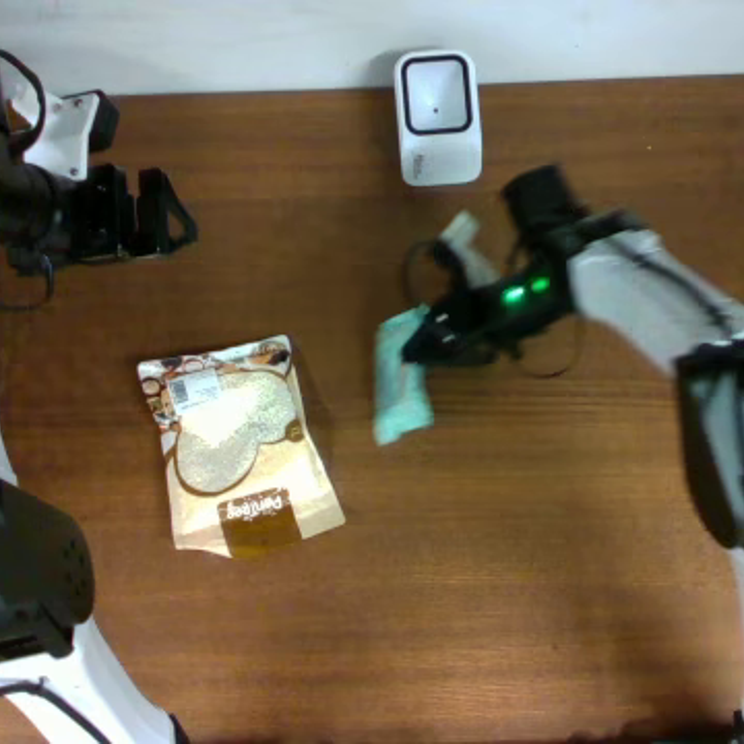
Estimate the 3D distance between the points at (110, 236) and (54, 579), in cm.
28.3
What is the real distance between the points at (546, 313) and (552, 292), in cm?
6.3
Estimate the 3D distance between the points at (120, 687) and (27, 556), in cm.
20.2
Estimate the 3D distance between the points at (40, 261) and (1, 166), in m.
0.145
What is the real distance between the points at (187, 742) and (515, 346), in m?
0.440
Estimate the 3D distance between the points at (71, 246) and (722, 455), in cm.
47.2
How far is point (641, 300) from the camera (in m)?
0.639
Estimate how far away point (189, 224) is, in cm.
75.7
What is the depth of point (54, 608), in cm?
49.4
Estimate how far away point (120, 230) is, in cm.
67.9
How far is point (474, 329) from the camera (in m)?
0.812
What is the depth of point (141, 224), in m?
0.696
